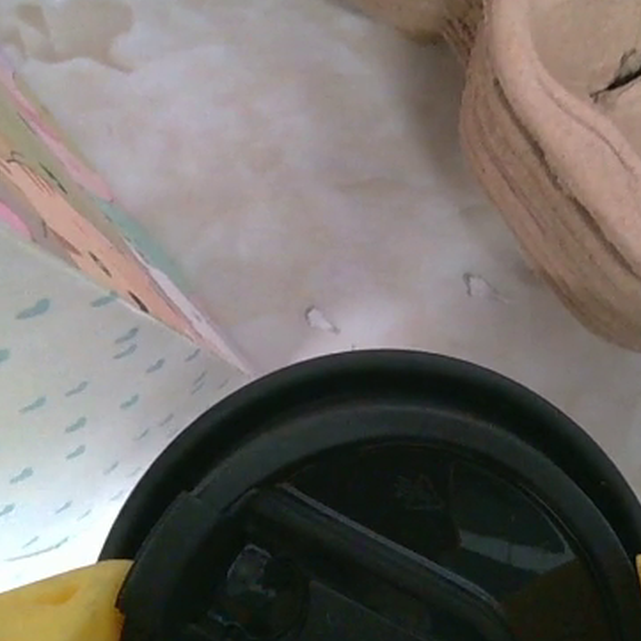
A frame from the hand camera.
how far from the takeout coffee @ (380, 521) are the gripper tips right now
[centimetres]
1.3 centimetres

